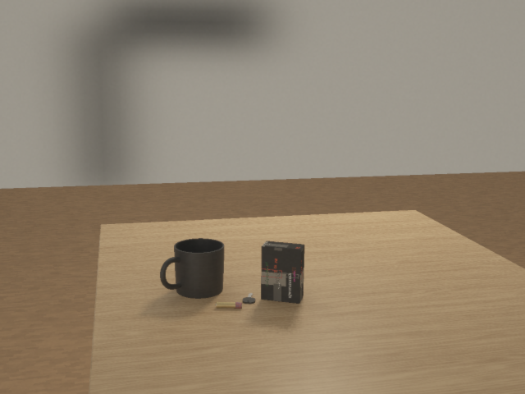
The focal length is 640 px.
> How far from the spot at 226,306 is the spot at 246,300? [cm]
4.7
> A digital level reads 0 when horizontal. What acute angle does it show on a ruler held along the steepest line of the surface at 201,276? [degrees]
88
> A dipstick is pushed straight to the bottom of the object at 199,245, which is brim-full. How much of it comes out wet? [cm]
8.3
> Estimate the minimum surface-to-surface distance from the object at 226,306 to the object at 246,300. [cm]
1.6
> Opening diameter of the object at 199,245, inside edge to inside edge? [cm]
8.6
